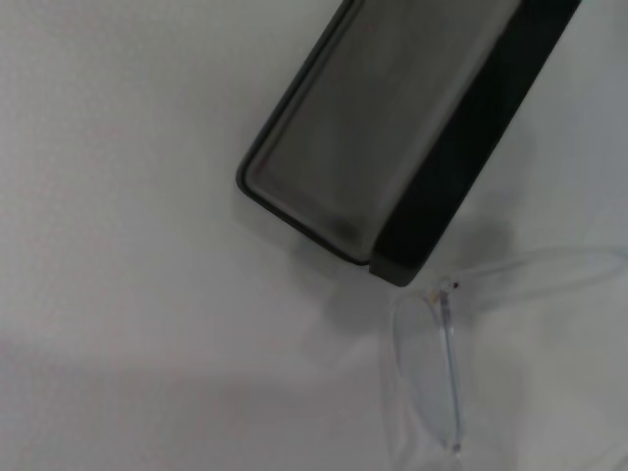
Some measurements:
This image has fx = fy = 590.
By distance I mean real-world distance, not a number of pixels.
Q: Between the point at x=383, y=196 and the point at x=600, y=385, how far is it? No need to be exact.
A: 17 cm
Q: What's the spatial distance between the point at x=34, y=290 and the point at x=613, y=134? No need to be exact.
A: 29 cm
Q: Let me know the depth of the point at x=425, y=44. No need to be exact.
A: 28 cm
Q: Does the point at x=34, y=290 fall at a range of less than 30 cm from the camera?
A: Yes
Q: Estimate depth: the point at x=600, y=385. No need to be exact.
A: 33 cm
